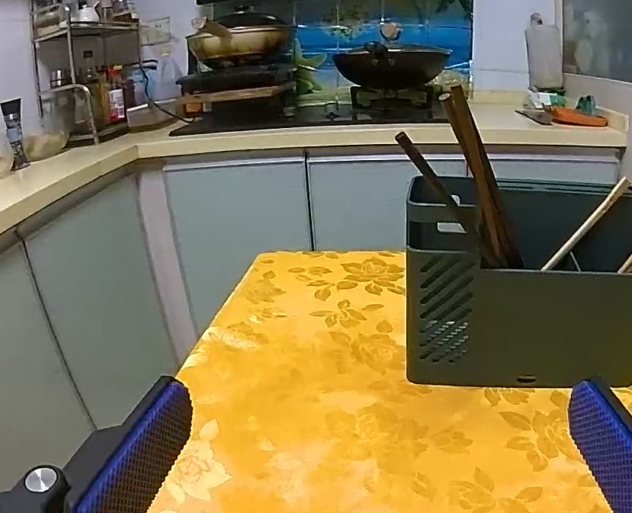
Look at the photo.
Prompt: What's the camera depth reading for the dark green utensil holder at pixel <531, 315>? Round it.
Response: about 13 inches

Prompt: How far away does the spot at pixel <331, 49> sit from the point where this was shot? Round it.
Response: about 57 inches

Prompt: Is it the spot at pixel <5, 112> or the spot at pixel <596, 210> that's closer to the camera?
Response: the spot at pixel <596, 210>

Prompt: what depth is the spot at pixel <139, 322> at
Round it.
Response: about 45 inches

